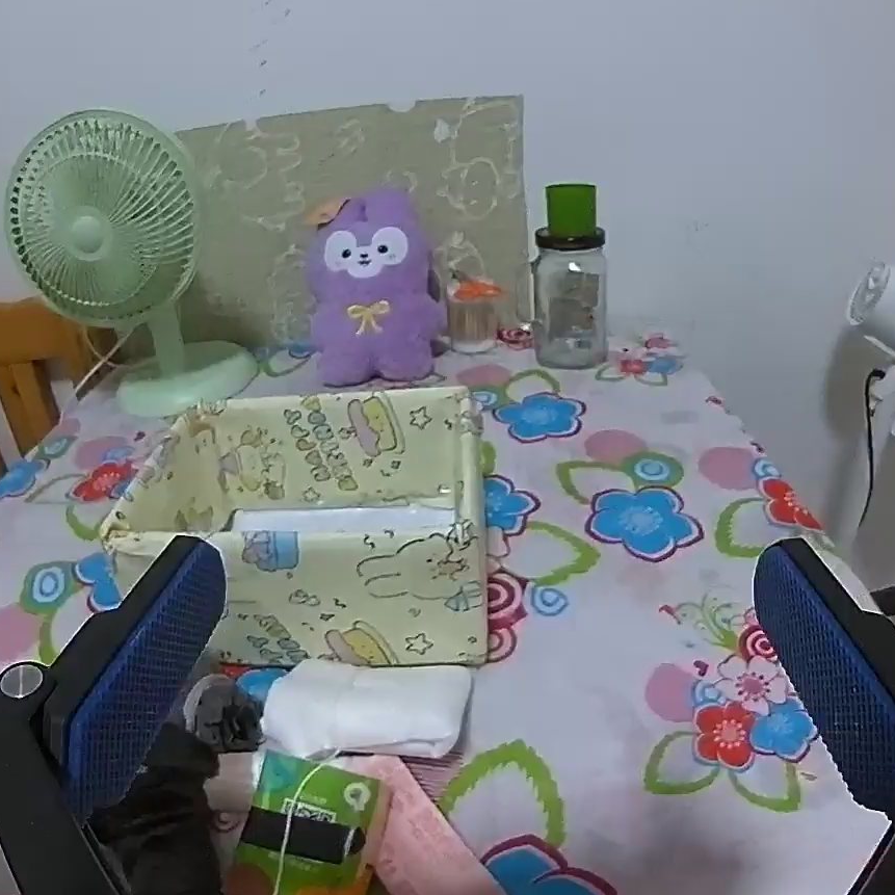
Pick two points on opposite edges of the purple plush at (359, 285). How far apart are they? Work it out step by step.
Physical span ≈ 12.6 cm
Endpoints: (311, 290), (427, 280)
Apparent span = √((427 − 311)² + (290 − 280)²) = 116 px
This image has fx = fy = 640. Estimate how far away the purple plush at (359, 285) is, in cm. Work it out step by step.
Distance = focal length × physical span ÷ apparent span = 640 × 12.6 ÷ 116 = 69.5 cm
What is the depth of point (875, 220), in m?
0.768
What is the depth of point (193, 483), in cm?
38.1
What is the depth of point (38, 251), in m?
0.499
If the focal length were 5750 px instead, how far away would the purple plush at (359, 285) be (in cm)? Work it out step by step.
Distance = focal length × physical span ÷ apparent span = 5750 × 12.6 ÷ 116 = 624.6 cm
